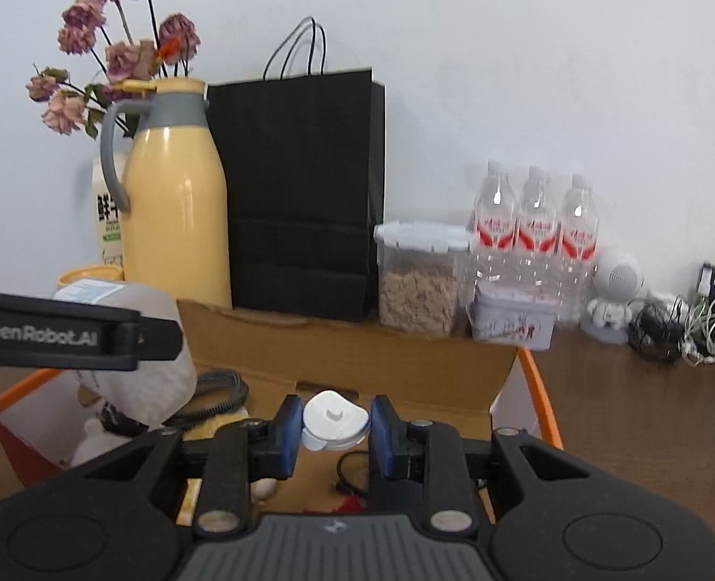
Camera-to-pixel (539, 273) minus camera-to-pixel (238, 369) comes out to 142 mm.
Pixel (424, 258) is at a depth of 468 mm.
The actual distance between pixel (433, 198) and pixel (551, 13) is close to 374 mm.
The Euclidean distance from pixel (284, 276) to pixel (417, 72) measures 364 mm.
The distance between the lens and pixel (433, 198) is 579 mm.
